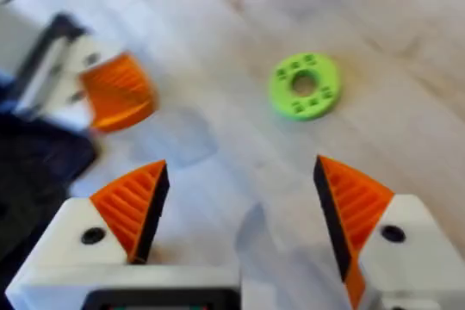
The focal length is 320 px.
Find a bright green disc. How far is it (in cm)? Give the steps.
Position in the image: (298, 107)
Endpoints: (269, 86), (340, 86)
Size in pixels = 340 - 269 = 71 px
Actual size ≈ 8.8 cm
Distance = focal length · actual size / size in pixels = 320 · 8.8 / 71 = 39.7 cm
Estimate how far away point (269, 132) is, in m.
0.423
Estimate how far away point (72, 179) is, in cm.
48.5
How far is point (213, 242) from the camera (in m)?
0.413
